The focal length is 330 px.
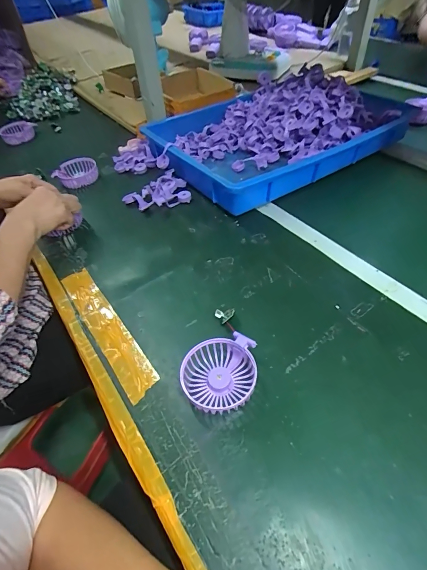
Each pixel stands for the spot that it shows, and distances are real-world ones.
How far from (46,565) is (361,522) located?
28.6 centimetres

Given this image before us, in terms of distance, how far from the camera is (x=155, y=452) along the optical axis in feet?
1.213

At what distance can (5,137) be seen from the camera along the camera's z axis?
90.0 centimetres

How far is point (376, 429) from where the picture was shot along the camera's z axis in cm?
36.3

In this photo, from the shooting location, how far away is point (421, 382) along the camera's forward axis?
15.44 inches

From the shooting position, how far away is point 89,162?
757 millimetres

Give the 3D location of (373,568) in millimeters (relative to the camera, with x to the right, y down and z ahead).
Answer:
(140, 249, 291)

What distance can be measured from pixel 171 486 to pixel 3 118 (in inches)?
46.00

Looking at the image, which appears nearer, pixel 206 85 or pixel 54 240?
pixel 54 240

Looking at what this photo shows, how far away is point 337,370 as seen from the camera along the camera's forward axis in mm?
415

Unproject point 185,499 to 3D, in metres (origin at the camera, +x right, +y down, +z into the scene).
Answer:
(-0.029, 0.219, 0.339)

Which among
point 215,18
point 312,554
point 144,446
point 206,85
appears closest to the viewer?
point 312,554

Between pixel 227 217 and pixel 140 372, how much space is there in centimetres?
33.3

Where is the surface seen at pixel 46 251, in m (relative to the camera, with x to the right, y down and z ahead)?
(-0.310, -0.062, 0.614)

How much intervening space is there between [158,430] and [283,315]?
0.223 metres

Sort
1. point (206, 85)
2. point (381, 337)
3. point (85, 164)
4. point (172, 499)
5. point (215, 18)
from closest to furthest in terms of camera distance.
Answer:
point (172, 499)
point (381, 337)
point (85, 164)
point (206, 85)
point (215, 18)

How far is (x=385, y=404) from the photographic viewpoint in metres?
0.381

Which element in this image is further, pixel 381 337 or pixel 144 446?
pixel 381 337

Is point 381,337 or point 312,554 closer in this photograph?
point 312,554

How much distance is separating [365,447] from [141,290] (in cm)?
36.5

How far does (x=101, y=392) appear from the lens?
1.393 feet

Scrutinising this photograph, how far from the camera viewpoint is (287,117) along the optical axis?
73.4cm

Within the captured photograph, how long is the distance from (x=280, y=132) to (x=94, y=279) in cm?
50.3
